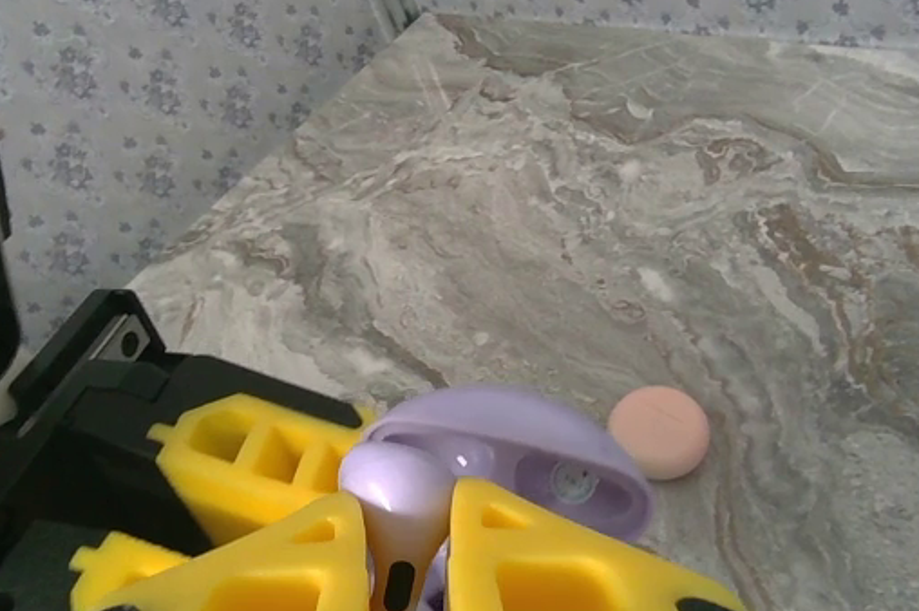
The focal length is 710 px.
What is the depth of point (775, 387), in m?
0.365
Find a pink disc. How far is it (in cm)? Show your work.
Position in the image: (659, 425)
Opposite edges: (632, 392), (695, 467)
Apparent size = √((695 - 632)² + (467 - 392)²) = 98 px
Actual size ≈ 4.7 cm
Distance = focal length · actual size / apparent size = 710 · 4.7 / 98 = 34.1 cm
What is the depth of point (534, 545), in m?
0.074
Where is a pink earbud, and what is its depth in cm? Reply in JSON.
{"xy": [402, 485], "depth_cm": 8.9}
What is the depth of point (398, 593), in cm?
9.1
